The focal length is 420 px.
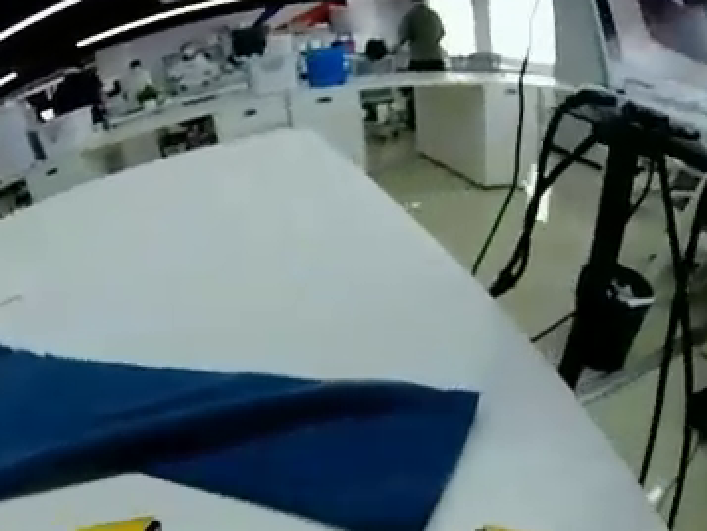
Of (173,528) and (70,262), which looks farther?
(70,262)

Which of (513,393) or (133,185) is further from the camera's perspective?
(133,185)

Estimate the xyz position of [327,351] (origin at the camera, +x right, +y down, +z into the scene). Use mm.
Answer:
(-16, 54, 259)

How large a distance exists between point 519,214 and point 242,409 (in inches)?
95.90

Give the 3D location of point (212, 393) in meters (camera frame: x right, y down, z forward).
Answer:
(-0.081, 0.073, 0.225)

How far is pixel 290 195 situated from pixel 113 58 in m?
5.985

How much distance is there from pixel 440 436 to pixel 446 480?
1.01 inches

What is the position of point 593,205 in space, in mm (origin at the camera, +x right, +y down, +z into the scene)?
(1627, -464, 2511)

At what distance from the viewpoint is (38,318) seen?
1.101ft

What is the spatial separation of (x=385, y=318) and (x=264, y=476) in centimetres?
14.4

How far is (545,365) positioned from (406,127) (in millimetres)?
4417

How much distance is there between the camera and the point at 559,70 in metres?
2.868

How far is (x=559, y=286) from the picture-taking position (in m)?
1.742

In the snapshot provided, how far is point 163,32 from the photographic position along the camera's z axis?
4791 millimetres

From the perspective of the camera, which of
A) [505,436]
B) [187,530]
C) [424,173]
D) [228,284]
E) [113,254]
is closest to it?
[187,530]

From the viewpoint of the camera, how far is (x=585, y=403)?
108.9cm

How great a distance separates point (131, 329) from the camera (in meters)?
0.299

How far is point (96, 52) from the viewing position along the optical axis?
4598mm

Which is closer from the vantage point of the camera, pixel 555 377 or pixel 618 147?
pixel 555 377

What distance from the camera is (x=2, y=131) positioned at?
175.9 centimetres

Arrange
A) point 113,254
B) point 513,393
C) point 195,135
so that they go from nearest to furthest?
point 513,393 < point 113,254 < point 195,135

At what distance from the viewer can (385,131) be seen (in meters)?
4.238

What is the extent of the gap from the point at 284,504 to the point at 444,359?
130mm
